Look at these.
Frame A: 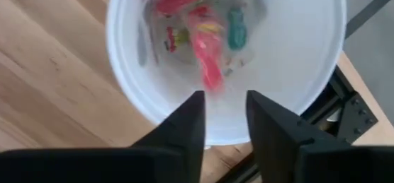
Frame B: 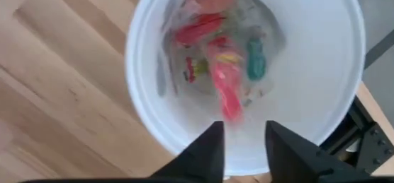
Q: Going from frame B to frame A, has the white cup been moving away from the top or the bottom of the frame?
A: the bottom
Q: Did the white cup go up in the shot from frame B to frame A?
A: yes
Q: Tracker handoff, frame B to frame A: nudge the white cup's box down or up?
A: up
